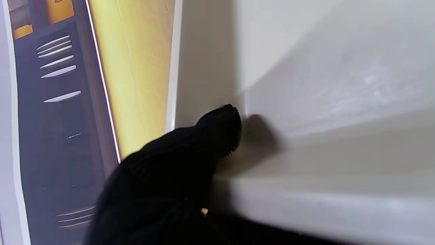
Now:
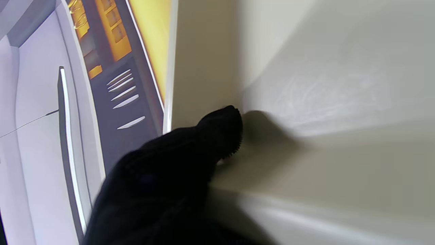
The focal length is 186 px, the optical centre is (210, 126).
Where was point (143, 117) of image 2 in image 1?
[79, 91]
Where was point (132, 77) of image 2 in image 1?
[70, 44]
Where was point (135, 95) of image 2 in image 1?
[72, 65]
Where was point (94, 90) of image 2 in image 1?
[18, 53]
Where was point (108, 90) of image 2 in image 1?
[38, 55]
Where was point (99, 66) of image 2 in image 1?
[29, 26]
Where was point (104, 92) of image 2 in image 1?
[33, 57]
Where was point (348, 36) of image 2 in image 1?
out of view
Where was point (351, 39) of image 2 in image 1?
out of view
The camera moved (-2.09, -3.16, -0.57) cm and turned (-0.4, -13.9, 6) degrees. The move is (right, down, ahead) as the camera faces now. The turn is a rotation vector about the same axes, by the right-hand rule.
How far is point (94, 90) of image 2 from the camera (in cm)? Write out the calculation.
In image 1: (18, 53)
Lens distortion: too large to triangulate
Depth ≈ 56.7 cm
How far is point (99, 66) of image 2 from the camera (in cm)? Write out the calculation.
In image 1: (29, 26)
Lens distortion: too large to triangulate
Depth ≈ 56.3 cm
